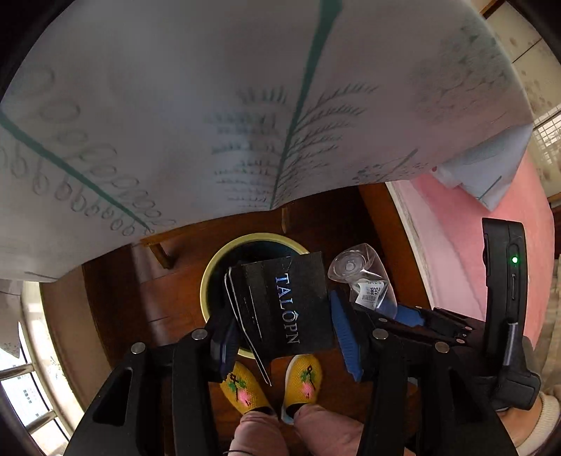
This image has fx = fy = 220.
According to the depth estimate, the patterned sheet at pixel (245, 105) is 5.4 cm from the camera.
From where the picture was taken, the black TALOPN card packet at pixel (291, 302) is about 10.3 cm away.
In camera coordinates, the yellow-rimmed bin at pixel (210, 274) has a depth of 38.1 cm.
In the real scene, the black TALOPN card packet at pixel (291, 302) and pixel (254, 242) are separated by 32.5 cm, point to point.
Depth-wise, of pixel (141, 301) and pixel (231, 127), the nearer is pixel (231, 127).
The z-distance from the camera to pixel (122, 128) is 4.1 cm.
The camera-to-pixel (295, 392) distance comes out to 51.8 cm.
